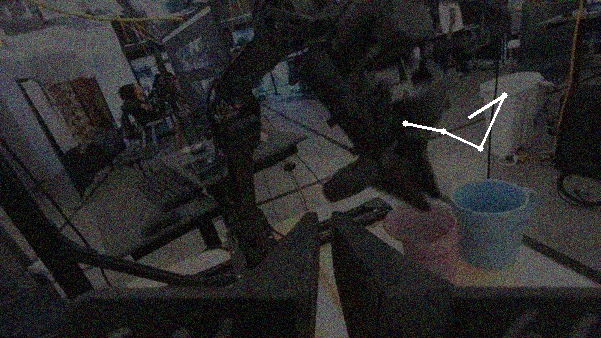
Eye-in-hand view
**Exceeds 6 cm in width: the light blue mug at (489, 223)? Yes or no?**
Yes

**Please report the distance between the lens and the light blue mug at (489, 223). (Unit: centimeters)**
It's about 37.2 cm away.

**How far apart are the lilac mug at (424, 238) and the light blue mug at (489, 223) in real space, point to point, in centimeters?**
They're about 8.2 cm apart.

